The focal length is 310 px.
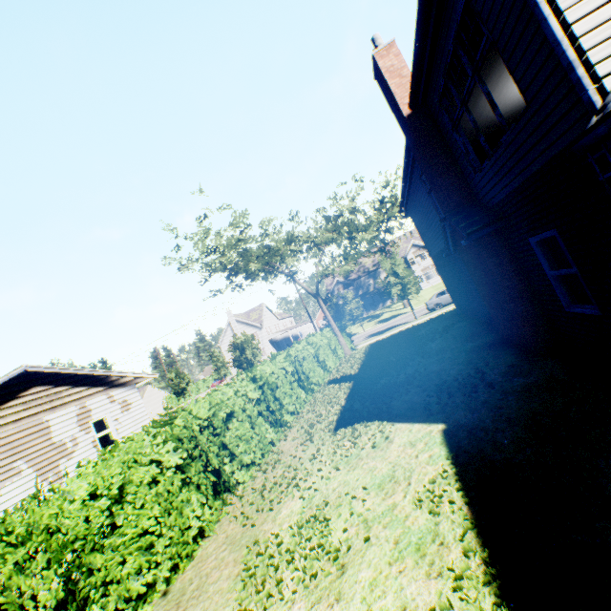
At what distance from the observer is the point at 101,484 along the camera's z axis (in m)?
4.76

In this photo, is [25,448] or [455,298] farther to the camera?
[455,298]

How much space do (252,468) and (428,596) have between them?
6.16 meters

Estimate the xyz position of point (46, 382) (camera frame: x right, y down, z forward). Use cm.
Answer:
(-1142, 339, 1346)

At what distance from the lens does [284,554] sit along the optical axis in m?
4.55

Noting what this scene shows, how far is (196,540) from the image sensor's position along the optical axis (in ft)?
19.7

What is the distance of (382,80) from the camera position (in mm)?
8367

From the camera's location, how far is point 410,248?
54.9 metres

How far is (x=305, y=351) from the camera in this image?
16172mm

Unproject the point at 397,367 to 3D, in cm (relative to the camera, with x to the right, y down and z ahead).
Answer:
(373, 249, 1237)

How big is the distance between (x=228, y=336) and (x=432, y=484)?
201 ft

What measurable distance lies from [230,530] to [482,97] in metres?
12.6

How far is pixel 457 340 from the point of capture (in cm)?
1132

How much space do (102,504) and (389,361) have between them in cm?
1184

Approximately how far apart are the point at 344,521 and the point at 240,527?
2399 mm

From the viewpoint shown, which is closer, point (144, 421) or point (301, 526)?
point (301, 526)

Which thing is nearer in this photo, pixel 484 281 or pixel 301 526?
pixel 301 526

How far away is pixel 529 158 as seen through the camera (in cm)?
490

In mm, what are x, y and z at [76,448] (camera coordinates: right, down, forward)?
(-10034, 6263, 13406)

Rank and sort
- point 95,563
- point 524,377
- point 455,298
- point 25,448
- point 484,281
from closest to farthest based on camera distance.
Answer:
1. point 95,563
2. point 524,377
3. point 484,281
4. point 25,448
5. point 455,298

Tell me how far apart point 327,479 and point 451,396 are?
337 cm

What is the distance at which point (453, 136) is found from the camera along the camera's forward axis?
7152mm

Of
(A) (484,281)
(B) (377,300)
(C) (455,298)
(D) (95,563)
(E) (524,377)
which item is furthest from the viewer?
(B) (377,300)
